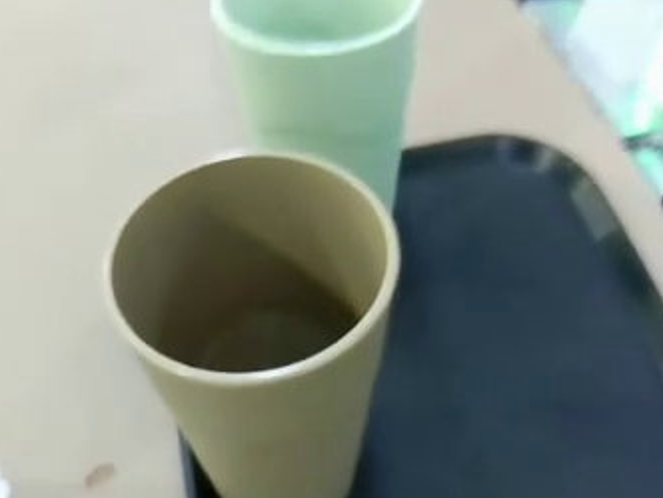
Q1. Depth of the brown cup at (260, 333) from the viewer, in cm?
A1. roughly 29.5 cm

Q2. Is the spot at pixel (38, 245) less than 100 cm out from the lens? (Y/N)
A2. Y

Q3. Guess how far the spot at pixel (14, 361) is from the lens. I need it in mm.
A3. roughly 371 mm

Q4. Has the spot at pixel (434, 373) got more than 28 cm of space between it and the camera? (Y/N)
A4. Y

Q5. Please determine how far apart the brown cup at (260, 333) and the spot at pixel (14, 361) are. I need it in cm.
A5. roughly 16.5 cm

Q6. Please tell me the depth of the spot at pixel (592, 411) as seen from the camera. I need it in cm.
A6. roughly 34.6 cm

